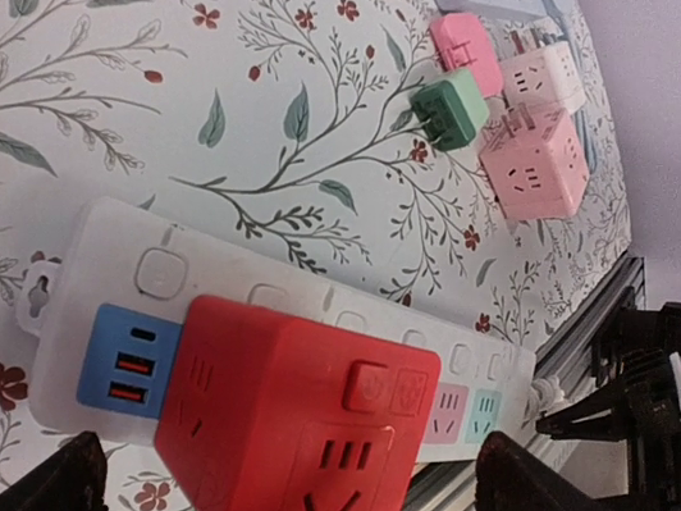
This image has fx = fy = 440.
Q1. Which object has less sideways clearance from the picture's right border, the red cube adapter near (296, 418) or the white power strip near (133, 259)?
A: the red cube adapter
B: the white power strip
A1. A

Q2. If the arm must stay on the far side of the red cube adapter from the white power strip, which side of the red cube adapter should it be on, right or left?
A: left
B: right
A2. B

